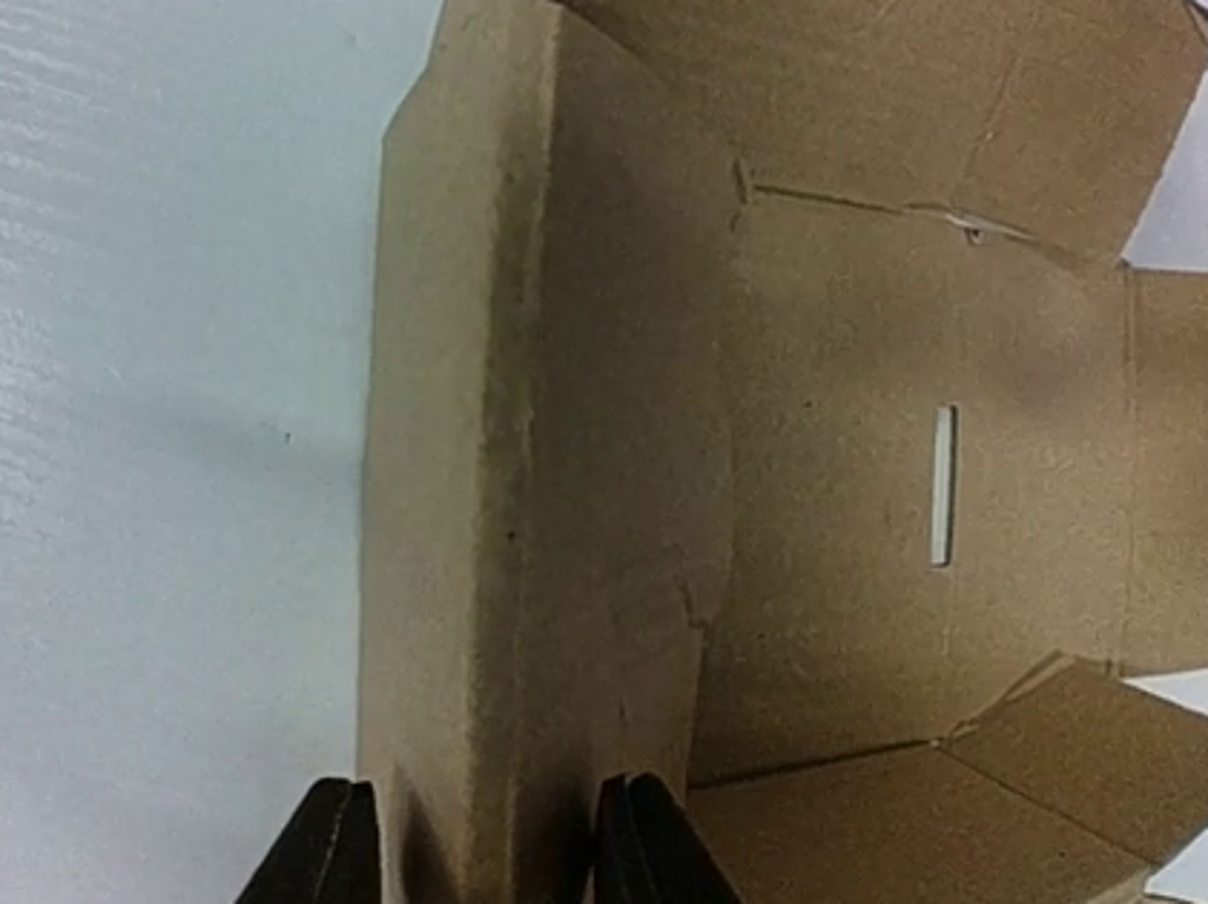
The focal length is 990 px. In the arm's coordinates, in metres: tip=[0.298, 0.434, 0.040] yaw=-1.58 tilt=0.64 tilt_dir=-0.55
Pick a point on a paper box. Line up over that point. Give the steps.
Paper box: at (862, 434)
Where the gripper would land: (489, 823)
Error right in the picture ≈ 0.084 m
Error up in the picture ≈ 0.037 m
Picture right, in the arm's axes = (cos(yaw), sin(yaw)) = (cos(-1.58), sin(-1.58)) = (-0.009, -1.000)
Picture up, in the arm's axes = (-sin(yaw), cos(yaw)) = (1.000, -0.009)
Move = error right × picture right + error up × picture up = 0.084 × (-0.009, -1.000) + 0.037 × (1.000, -0.009) = (0.036, -0.084) m
Goal = tip + move = (0.298, 0.434) + (0.036, -0.084) = (0.334, 0.350) m
Length of the move = √(0.036² + (-0.084)²) = 0.091 m
Lined up before the move (within 0.02 m)? 0.091 ≥ 0.02, so no
